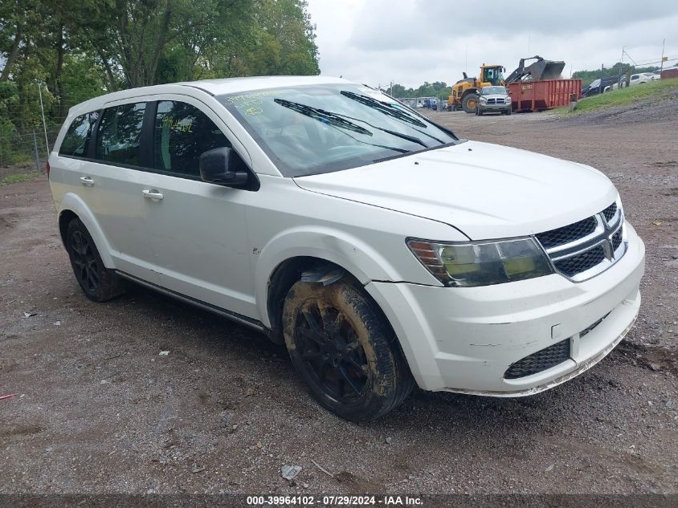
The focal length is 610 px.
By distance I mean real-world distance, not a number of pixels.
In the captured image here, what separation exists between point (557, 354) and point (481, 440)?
0.61 meters

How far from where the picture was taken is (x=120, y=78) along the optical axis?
2870 cm

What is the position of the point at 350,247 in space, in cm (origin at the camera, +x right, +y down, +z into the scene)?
(6, -3, 291)

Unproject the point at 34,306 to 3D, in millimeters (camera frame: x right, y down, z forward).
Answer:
(-2827, 484, 5658)

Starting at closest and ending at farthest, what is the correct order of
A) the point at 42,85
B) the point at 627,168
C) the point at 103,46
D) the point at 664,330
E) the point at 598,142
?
1. the point at 664,330
2. the point at 627,168
3. the point at 598,142
4. the point at 42,85
5. the point at 103,46

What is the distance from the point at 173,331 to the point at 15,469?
179 cm

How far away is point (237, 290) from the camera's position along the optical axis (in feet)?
12.3

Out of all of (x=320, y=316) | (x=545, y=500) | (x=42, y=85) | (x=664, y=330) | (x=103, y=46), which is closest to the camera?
(x=545, y=500)

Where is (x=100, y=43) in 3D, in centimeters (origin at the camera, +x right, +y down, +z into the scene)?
(-980, -866, 2510)

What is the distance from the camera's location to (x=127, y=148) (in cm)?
460

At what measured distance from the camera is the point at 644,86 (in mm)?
29776

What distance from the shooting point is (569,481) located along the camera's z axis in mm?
2696

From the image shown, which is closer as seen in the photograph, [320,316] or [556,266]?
[556,266]

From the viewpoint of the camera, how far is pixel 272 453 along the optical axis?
10.1 ft

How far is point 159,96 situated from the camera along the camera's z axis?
4335 mm

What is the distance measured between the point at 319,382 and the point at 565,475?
1.34 metres

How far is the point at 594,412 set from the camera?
3.19 meters

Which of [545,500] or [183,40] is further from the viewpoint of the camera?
[183,40]

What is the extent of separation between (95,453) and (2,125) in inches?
683

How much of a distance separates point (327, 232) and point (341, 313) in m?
0.42

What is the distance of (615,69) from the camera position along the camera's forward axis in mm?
72148

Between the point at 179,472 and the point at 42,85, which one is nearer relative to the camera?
the point at 179,472

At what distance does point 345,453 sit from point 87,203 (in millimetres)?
3230
